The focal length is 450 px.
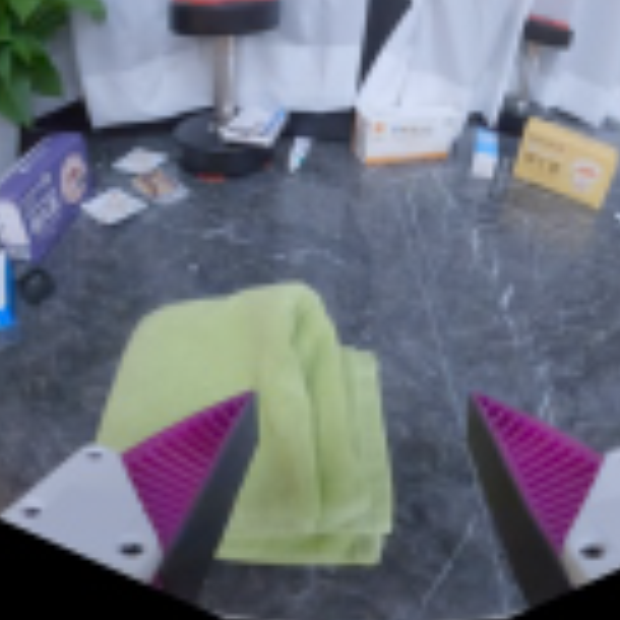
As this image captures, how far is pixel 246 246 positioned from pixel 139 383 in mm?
242

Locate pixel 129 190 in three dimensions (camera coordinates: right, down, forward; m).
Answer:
(-0.270, -0.164, 0.602)

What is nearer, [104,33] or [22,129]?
[104,33]

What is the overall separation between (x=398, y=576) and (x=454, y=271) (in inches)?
13.95

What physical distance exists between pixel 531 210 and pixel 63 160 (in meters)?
0.684

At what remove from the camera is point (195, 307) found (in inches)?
14.32

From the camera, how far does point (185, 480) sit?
10.7cm

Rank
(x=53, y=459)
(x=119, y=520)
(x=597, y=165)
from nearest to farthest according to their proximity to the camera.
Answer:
(x=119, y=520) → (x=53, y=459) → (x=597, y=165)

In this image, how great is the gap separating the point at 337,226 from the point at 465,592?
0.447m

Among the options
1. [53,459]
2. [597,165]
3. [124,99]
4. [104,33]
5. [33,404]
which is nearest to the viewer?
[53,459]

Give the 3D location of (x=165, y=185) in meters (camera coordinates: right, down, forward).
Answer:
(-0.217, -0.174, 0.614)

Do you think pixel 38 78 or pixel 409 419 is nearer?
pixel 409 419

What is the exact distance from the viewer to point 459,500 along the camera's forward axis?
315mm

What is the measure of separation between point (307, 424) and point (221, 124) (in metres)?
0.507

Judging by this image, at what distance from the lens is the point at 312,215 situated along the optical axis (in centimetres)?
57.7

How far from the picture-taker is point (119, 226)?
1.786 ft

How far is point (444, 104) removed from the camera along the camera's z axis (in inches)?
27.36

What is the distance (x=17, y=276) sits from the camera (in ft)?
1.518

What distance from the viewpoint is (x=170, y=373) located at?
0.348m

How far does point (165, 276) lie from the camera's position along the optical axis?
484 millimetres

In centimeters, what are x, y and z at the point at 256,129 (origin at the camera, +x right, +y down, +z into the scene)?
(-8.2, -25.6, 60.3)

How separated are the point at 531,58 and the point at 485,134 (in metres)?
0.276
